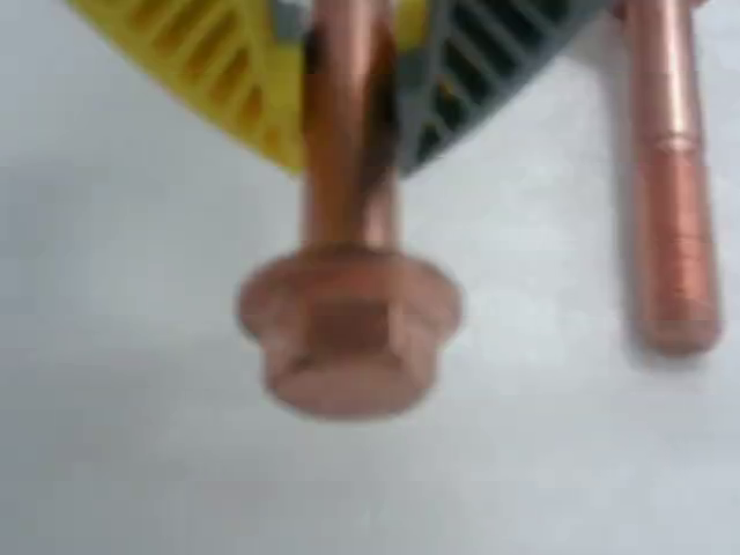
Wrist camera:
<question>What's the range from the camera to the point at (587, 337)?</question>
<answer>0.156 m.</answer>
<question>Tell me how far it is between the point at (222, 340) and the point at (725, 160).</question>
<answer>0.148 m.</answer>
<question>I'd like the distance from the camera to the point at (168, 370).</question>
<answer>0.165 m.</answer>
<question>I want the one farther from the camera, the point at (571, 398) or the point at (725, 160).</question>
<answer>The point at (571, 398).</answer>
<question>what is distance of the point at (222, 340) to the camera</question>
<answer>0.159 m.</answer>
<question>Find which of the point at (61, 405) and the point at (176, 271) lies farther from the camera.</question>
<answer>The point at (61, 405).</answer>
